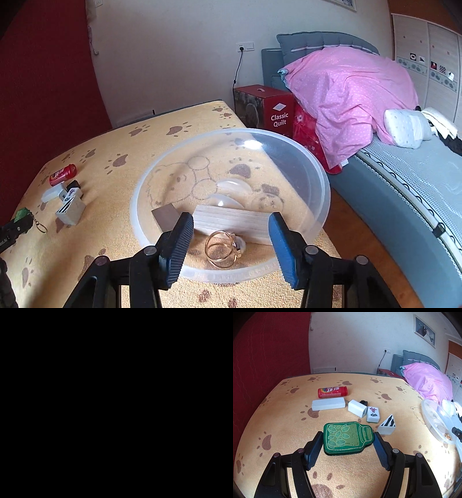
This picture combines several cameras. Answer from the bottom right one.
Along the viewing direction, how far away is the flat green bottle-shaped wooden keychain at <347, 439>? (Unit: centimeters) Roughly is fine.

The flat green bottle-shaped wooden keychain at <347, 439> sits about 10 cm away.

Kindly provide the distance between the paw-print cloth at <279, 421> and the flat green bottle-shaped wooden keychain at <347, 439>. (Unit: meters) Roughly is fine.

Roughly 0.21 m.

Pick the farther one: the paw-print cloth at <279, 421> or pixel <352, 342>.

Pixel <352, 342>, by depth.

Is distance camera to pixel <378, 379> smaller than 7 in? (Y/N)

N

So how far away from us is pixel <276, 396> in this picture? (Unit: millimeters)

About 282 mm from the camera.

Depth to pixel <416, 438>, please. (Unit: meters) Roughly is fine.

It's 0.17 m away.

